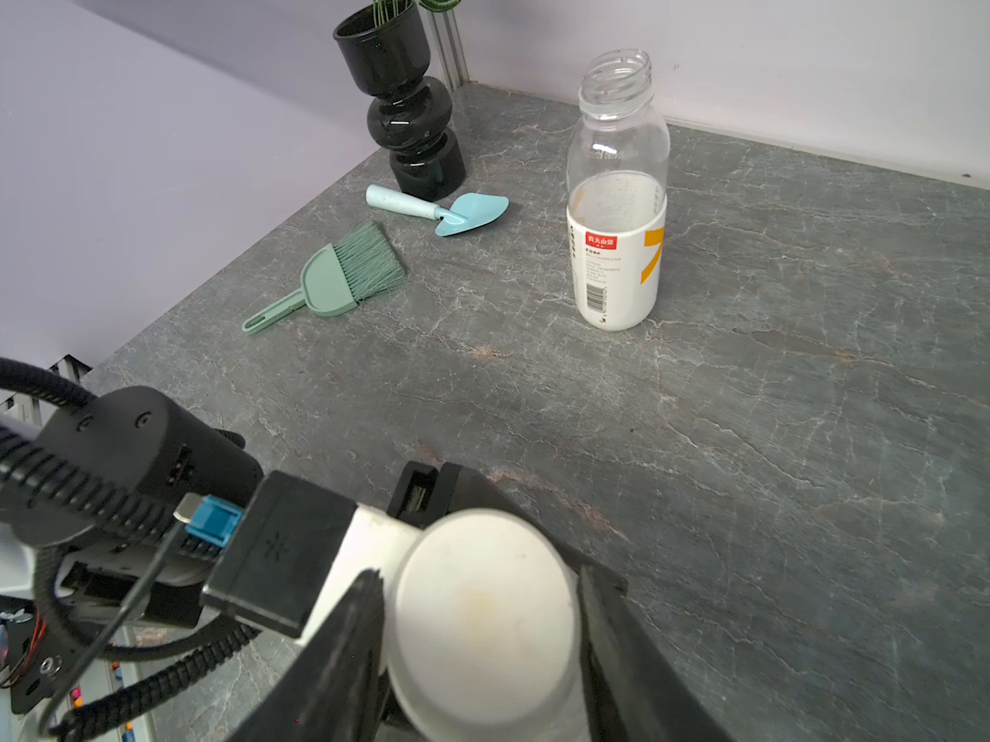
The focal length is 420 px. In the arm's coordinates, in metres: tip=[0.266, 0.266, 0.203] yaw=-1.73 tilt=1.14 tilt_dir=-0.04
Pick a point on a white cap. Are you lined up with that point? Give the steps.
White cap: pixel (482, 614)
Where the gripper would land if lowered straight down: (478, 598)
Error right in the image ≈ 0.005 m
Error up in the image ≈ -0.004 m
Image right, in the arm's axes = (cos(yaw), sin(yaw)) = (cos(-1.73), sin(-1.73)) = (-0.159, -0.987)
Image up, in the arm's axes = (-sin(yaw), cos(yaw)) = (0.987, -0.159)
Move = error right · image right + error up · image up = 0.005 · (-0.159, -0.987) + (-0.004) · (0.987, -0.159) = (-0.005, -0.004) m
New position = tip + move = (0.266, 0.266) + (-0.005, -0.004) = (0.261, 0.262) m
Distance to move = √((-0.005)² + (-0.004)²) = 0.006 m
Lined up (within 0.02 m)? 0.006 < 0.02, so yes
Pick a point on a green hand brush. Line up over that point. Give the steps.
Green hand brush: pixel (354, 269)
Where the gripper would land if lowered straight down: (478, 598)
Error right in the image ≈ -0.196 m
Error up in the image ≈ 0.359 m
Image right, in the arm's axes = (cos(yaw), sin(yaw)) = (cos(-1.73), sin(-1.73)) = (-0.159, -0.987)
Image up, in the arm's axes = (-sin(yaw), cos(yaw)) = (0.987, -0.159)
Move = error right · image right + error up · image up = -0.196 · (-0.159, -0.987) + 0.359 · (0.987, -0.159) = (0.385, 0.136) m
New position = tip + move = (0.266, 0.266) + (0.385, 0.136) = (0.651, 0.402) m
Distance to move = √(0.385² + 0.136²) = 0.408 m
Lined up before moving (within 0.02 m)? 0.408 ≥ 0.02, so no
